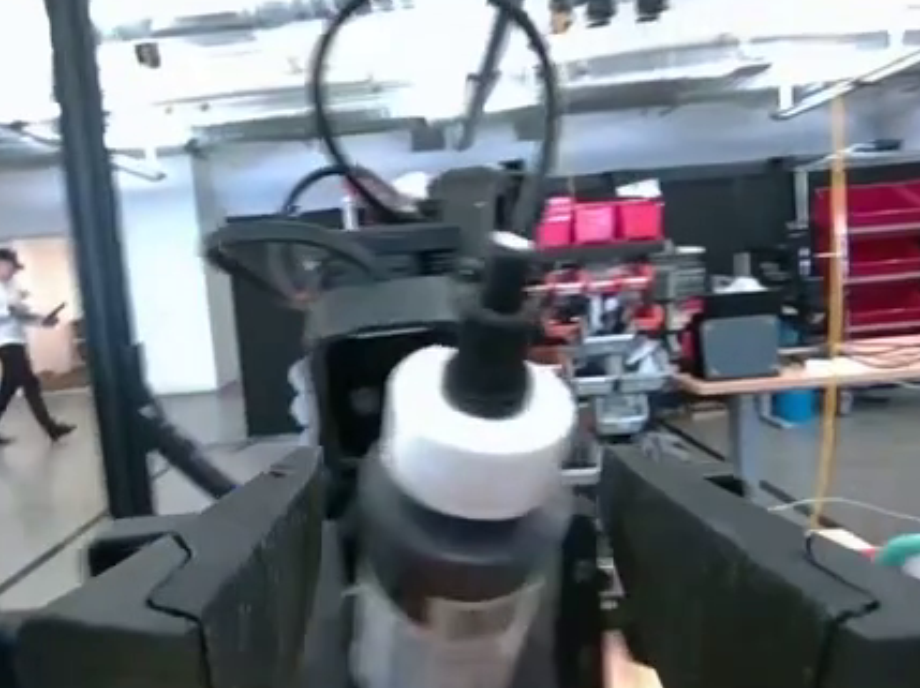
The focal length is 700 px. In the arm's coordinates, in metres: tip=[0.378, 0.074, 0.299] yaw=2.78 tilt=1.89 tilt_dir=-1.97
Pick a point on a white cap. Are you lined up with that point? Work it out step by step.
White cap: pixel (472, 466)
Where the gripper would land if lowered vertically: (463, 474)
Gap right in the image ≈ 0.001 m
Gap up in the image ≈ -0.007 m
Image right, in the arm's axes = (cos(yaw), sin(yaw)) = (cos(2.78), sin(2.78)) = (-0.935, 0.354)
Image up, in the arm's axes = (-sin(yaw), cos(yaw)) = (-0.354, -0.935)
Move = gap right × image right + gap up × image up = 0.001 × (-0.935, 0.354) + (-0.007) × (-0.354, -0.935) = (0.002, 0.007) m
New position = tip + move = (0.378, 0.074) + (0.002, 0.007) = (0.380, 0.081) m
Length of the move = √(0.002² + 0.007²) = 0.007 m
Lined up (within 0.02 m)? 0.007 < 0.02, so yes
